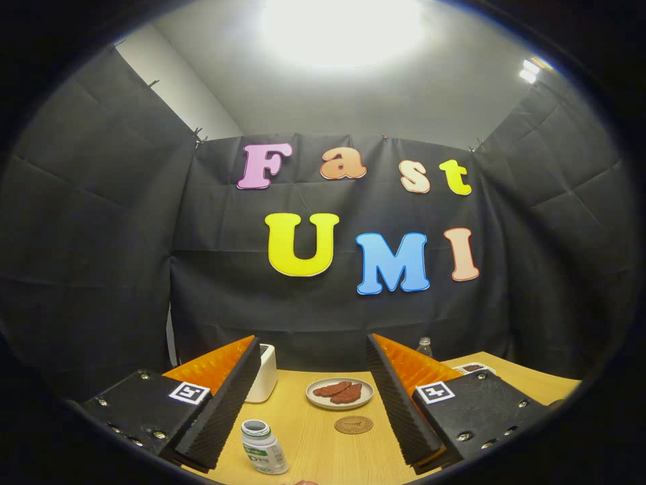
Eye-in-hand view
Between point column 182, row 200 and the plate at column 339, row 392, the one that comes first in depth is the plate at column 339, row 392.
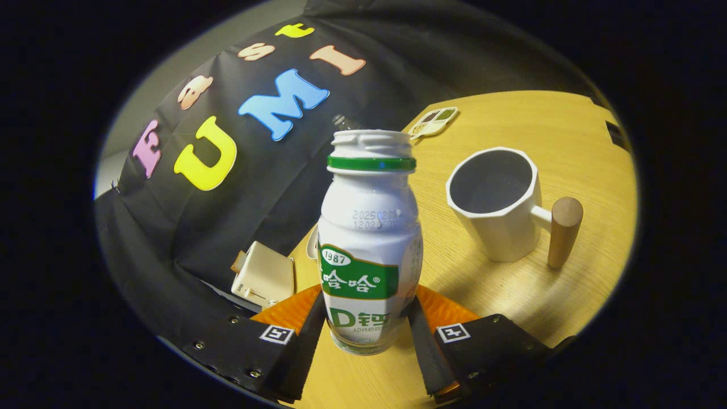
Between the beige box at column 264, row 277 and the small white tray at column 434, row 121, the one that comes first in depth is the beige box.
